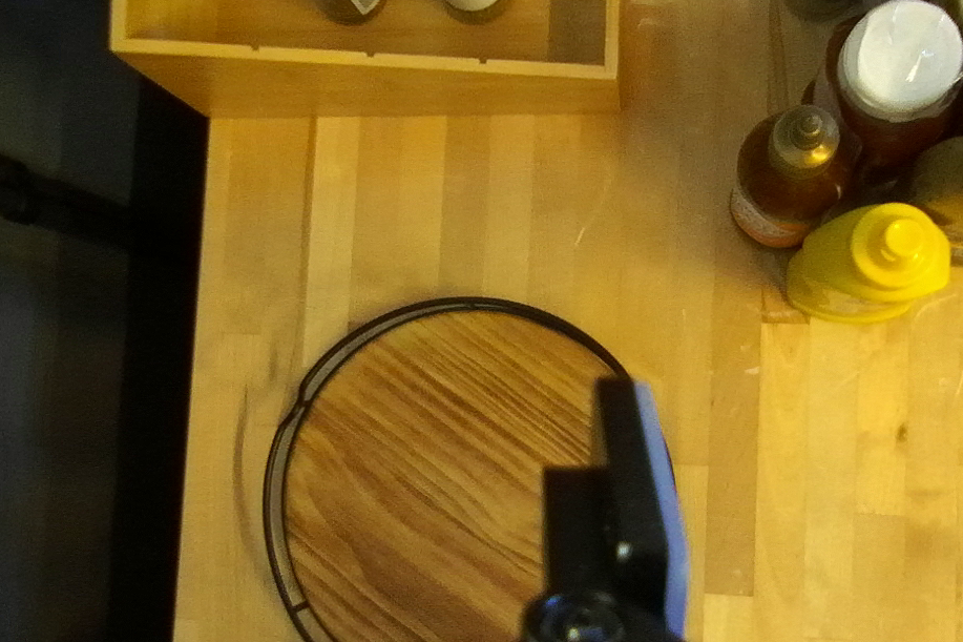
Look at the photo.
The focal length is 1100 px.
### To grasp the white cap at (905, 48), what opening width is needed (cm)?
Around 5.8 cm across.

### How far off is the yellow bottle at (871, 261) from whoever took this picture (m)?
The depth is 0.517 m.

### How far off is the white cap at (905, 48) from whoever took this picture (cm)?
I'd say 51.1 cm.

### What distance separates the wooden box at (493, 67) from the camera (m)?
The wooden box at (493, 67) sits about 0.600 m away.

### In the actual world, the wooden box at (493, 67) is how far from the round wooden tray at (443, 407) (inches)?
approx 7.8 in

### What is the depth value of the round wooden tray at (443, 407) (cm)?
Approximately 65.4 cm.

